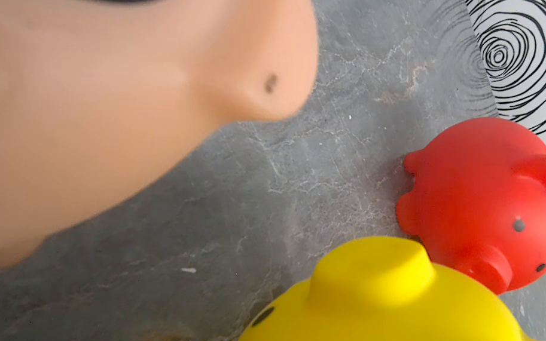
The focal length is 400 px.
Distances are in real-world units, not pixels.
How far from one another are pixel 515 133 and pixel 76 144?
25.5cm

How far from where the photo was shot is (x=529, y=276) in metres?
0.22

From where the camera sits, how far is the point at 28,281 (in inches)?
4.87

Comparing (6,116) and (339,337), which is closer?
(6,116)

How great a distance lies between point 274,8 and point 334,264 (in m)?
0.07

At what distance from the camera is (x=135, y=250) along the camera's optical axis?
0.14 m

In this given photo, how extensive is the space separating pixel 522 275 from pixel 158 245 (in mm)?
205

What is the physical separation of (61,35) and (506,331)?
0.355 ft

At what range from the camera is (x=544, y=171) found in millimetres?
204

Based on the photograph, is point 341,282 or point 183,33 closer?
point 183,33

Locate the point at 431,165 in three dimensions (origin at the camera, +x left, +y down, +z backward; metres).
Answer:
(-0.108, -0.003, -0.257)

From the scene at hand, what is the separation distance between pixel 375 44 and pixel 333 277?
0.26 metres

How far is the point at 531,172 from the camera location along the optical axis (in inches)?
8.20

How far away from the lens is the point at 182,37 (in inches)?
2.41

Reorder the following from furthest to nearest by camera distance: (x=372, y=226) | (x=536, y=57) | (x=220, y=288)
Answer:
(x=536, y=57) → (x=372, y=226) → (x=220, y=288)

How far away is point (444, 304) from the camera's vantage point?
0.314ft

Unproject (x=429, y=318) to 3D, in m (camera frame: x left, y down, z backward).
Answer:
(-0.038, 0.034, -0.092)

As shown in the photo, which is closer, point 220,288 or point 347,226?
point 220,288

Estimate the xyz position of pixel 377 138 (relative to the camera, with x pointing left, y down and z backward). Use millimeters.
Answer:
(-76, -21, -281)

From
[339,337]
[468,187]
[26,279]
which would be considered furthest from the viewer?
[468,187]

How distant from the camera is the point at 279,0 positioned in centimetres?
7.1

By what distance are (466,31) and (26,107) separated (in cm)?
66.0

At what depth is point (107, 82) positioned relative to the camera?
54 millimetres
